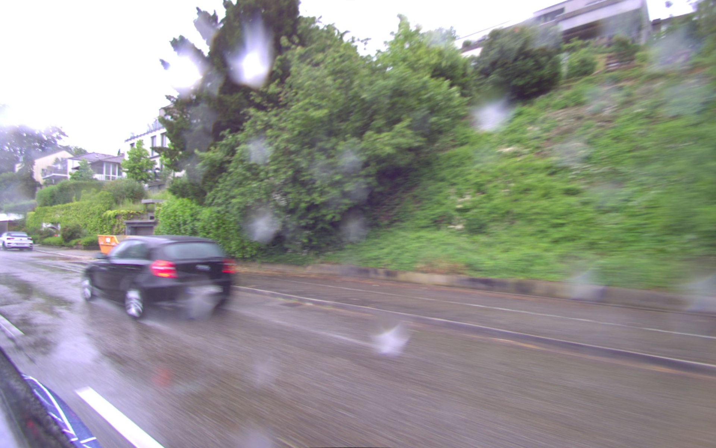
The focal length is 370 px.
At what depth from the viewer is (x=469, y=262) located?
9191mm

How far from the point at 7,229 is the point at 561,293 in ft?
204

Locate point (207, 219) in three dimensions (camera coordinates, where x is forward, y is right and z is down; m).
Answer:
(15.07, -5.88, -0.13)

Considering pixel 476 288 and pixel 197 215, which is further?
pixel 197 215

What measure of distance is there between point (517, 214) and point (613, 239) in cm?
286

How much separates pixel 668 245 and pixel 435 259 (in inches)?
199

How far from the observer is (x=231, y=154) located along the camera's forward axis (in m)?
15.3

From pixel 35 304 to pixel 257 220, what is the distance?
5368 millimetres

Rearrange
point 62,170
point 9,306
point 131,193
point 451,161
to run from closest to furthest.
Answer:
1. point 9,306
2. point 451,161
3. point 131,193
4. point 62,170

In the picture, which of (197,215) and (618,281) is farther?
(197,215)

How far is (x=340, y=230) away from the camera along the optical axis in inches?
515

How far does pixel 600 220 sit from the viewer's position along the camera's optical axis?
9.86 metres

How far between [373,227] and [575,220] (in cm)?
688

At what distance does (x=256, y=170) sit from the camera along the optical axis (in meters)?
13.4

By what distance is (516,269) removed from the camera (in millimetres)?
8505

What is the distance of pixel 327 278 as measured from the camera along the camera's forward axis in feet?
38.8

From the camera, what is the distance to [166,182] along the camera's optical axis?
36.9 meters

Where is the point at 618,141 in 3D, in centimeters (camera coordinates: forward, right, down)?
(1238, 885, -262)

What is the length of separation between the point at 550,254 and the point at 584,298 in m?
1.46

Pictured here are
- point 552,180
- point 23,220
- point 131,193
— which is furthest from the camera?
point 23,220

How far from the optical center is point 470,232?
11.6 m

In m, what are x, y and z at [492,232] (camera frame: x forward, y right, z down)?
(11.28, 4.26, 0.28)

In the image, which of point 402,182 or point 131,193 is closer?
point 402,182
